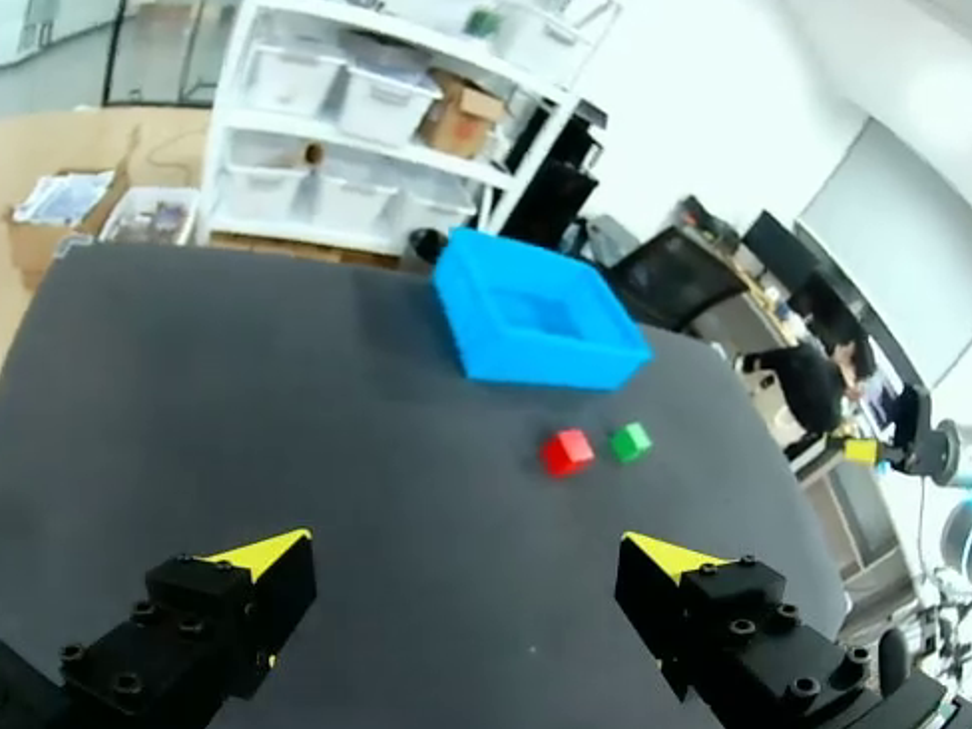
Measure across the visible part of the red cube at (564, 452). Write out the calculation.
Real span: about 4.6 cm
Edges: (544, 463), (588, 441)
Apparent span = sqrt((588 - 544)^2 + (463 - 441)^2) = 49 px
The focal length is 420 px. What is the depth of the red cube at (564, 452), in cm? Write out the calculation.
Distance from the camera = focal length * real span / apparent span = 420 * 4.6 / 49 = 39.4 cm
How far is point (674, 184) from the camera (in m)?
2.150
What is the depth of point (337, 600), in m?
0.225
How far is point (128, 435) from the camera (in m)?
0.212
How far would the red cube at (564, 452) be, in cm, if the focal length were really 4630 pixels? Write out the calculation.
Distance from the camera = focal length * real span / apparent span = 4630 * 4.6 / 49 = 434.7 cm
